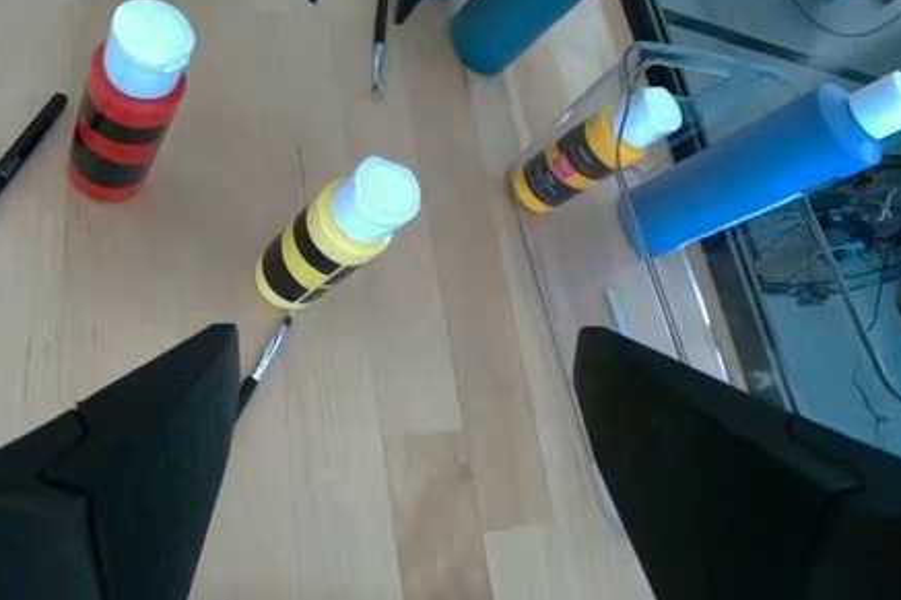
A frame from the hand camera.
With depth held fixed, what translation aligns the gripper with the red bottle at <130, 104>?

0.088 m to the left and 0.018 m up

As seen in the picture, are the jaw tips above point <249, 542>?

Yes

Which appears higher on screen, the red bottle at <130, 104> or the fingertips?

The red bottle at <130, 104>

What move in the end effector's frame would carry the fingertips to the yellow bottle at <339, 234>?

0.016 m to the left, 0.031 m down and 0.141 m forward

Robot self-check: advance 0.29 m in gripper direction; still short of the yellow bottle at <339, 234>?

No

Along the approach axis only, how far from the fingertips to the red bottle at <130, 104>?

Approx. 0.139 m

